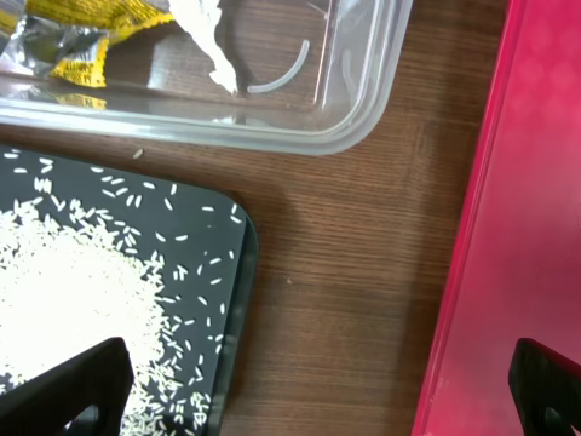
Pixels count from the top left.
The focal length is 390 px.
[request] For this image, is the camera closer to the spot at (476, 394) or not, when compared with the spot at (12, 217)?
[reply] No.
[request] Looking at this photo, what's the depth of the spot at (456, 264)? In meters, please.
[reply] 0.225 metres.
[request] is the spot at (260, 218) closer than 0.3 metres to the camera
[reply] Yes.
[request] Depth comparison between the spot at (9, 189) and the spot at (471, 376): which is farther?
[reply] The spot at (471, 376).
[request] What's the camera's distance to the spot at (235, 41)? In meters, please.
[reply] 0.194 metres.
